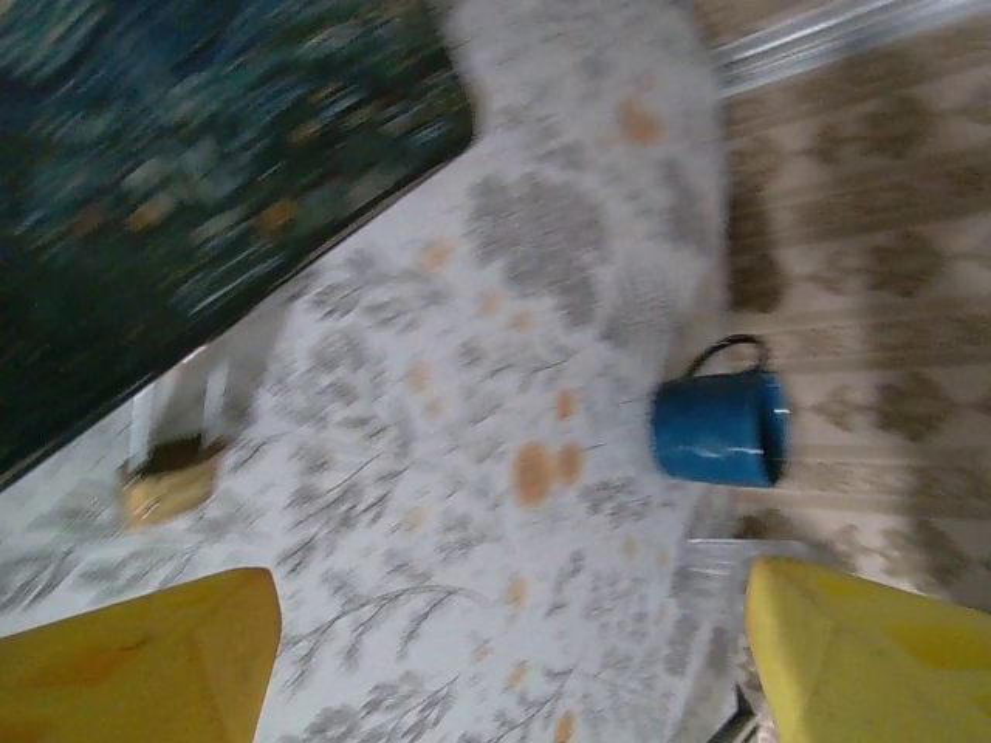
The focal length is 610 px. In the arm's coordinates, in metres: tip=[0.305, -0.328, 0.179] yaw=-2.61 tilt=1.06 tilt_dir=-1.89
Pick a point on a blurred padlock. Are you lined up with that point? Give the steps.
Blurred padlock: at (171, 477)
Where the gripper would land, going straight down: (109, 536)
Error right in the image ≈ 0.007 m
Error up in the image ≈ 0.018 m
Image right, in the arm's axes = (cos(yaw), sin(yaw)) = (cos(-2.61), sin(-2.61)) = (-0.862, -0.507)
Image up, in the arm's axes = (-sin(yaw), cos(yaw)) = (0.507, -0.862)
Move = error right × image right + error up × image up = 0.007 × (-0.862, -0.507) + 0.018 × (0.507, -0.862) = (0.003, -0.019) m
Goal = tip + move = (0.305, -0.328) + (0.003, -0.019) = (0.308, -0.347) m
Length of the move = √(0.003² + (-0.019)²) = 0.019 m
Lined up (within 0.02 m)? 0.019 < 0.02, so yes
